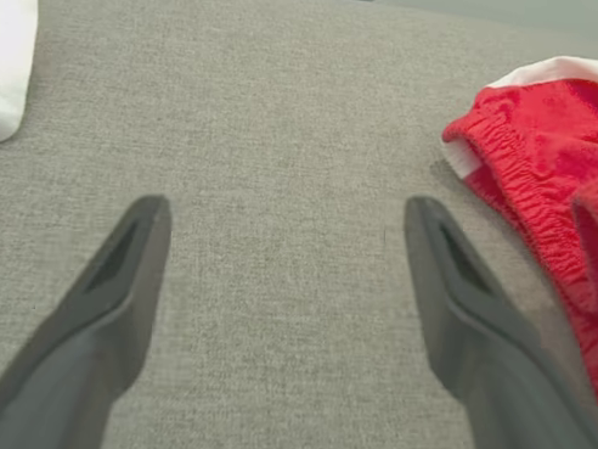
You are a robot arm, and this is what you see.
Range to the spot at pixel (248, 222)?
22.7cm from the camera.
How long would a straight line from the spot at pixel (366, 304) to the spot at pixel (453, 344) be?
About 12.8cm.
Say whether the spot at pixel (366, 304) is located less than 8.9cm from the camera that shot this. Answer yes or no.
No.
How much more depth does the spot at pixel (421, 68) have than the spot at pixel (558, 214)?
Roughly 10.9cm farther from the camera.
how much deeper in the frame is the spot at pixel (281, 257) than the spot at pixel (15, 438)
15.4cm.
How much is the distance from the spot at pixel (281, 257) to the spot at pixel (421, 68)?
I get 18.4cm.
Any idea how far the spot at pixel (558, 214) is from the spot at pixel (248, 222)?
Estimated: 12.2cm.
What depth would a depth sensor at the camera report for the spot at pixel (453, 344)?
8.4cm or so.
